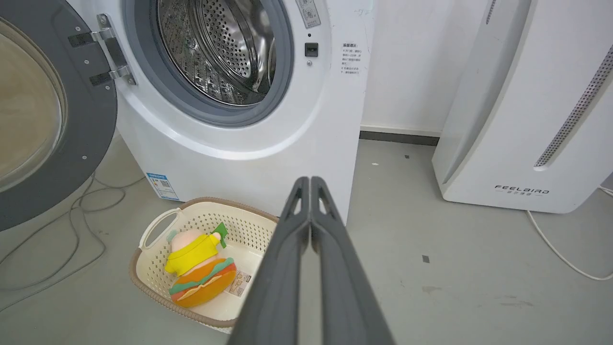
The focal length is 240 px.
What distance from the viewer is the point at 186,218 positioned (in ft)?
1.886

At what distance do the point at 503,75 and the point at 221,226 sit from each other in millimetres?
736

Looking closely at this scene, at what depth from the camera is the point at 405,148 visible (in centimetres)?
98.8

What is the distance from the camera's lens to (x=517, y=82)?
1.538 feet

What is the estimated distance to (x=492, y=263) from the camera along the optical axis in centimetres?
58.6

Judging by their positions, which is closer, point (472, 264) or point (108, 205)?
point (472, 264)

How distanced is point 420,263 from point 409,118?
571 millimetres

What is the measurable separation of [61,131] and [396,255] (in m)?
0.782

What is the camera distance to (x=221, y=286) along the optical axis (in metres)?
0.522

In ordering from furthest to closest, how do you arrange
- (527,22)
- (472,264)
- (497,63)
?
1. (472,264)
2. (497,63)
3. (527,22)

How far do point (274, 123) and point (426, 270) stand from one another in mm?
518

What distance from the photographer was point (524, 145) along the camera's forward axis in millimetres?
552

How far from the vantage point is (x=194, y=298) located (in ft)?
1.619

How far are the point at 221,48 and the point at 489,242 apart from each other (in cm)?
98.1

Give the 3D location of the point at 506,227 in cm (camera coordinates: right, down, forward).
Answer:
(58.6, 17.0, 66.6)

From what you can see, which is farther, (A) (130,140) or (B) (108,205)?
(B) (108,205)

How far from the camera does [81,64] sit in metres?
0.421

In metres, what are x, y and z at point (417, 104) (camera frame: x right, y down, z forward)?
(0.430, -0.246, 0.893)

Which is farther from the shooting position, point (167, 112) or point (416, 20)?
point (416, 20)

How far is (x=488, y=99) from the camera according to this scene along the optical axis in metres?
0.545

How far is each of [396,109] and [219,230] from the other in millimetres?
772

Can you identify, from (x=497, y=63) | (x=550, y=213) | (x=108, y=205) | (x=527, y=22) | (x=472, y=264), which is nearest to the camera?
(x=527, y=22)

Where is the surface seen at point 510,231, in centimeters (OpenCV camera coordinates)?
(58.8, 18.0, 65.3)
